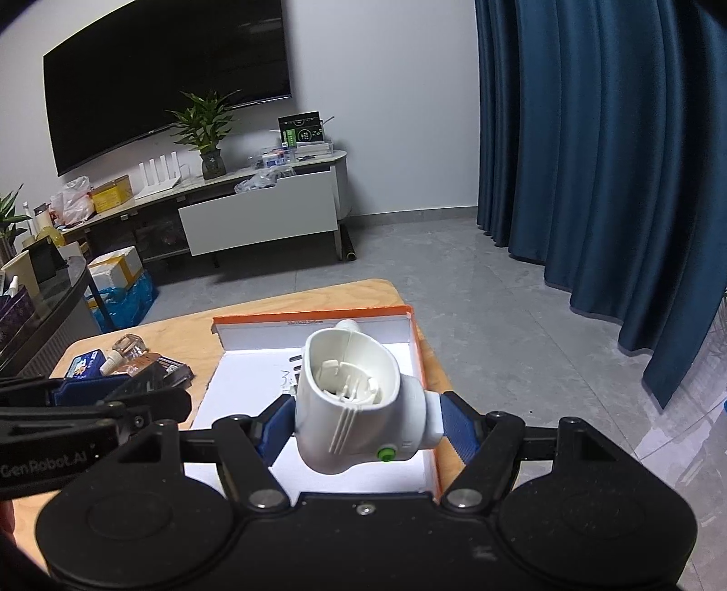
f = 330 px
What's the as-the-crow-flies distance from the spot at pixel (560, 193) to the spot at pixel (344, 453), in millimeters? 1226
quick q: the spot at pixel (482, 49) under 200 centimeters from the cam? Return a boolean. true
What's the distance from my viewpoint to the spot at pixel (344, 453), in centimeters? 11.1
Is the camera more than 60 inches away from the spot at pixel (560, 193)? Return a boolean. false
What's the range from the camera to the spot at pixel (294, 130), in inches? 52.5
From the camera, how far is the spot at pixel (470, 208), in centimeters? 173.7
